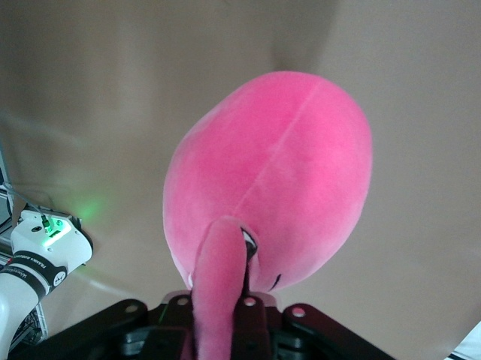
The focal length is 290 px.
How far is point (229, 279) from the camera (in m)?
0.125
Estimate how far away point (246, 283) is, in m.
0.133
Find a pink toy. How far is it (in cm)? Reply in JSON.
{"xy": [271, 170], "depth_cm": 16.7}
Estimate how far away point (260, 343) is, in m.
0.088
